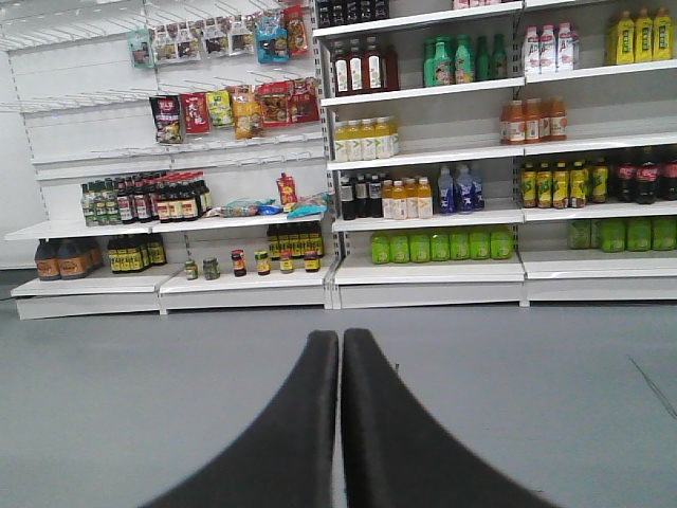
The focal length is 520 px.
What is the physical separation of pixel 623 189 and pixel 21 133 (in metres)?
3.116

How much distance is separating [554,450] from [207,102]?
7.209ft

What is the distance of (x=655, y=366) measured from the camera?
5.834ft

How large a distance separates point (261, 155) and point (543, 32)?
144.2 cm

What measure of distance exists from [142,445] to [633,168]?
2172 millimetres

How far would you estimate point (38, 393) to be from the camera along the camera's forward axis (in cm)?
203.6

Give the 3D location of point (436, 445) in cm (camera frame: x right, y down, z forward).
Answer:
(1.4, 2.9, 7.3)

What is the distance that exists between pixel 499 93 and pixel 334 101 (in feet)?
2.559

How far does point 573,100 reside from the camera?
238.4 cm

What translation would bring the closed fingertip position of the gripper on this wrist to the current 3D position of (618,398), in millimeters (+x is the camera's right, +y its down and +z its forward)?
(870, 463, 1512)

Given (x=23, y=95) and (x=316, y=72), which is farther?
(x=23, y=95)

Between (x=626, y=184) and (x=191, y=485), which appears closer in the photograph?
(x=191, y=485)

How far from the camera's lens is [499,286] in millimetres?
2338

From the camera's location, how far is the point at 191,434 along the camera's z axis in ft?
5.483

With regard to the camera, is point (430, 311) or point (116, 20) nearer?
point (430, 311)

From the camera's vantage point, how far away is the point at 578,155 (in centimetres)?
239.5

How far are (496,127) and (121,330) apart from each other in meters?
2.052

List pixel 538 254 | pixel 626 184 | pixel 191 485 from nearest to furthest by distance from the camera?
pixel 191 485 < pixel 626 184 < pixel 538 254

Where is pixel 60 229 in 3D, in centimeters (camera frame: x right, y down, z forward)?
(-151.1, -5.5, 288.6)

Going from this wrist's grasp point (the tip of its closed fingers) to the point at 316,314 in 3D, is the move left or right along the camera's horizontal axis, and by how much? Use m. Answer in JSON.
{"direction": "left", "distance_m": 0.096}

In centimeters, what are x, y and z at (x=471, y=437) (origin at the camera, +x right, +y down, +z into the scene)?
(38.8, 57.5, 152.2)

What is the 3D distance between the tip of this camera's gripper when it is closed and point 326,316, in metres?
2.344

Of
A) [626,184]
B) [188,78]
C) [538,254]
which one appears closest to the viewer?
[626,184]

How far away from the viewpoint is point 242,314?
8.431ft

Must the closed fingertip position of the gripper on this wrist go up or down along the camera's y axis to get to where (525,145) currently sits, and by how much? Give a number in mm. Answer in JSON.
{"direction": "up", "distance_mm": 436}

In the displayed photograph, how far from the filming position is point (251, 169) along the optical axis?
2.809m

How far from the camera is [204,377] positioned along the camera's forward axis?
6.611 ft
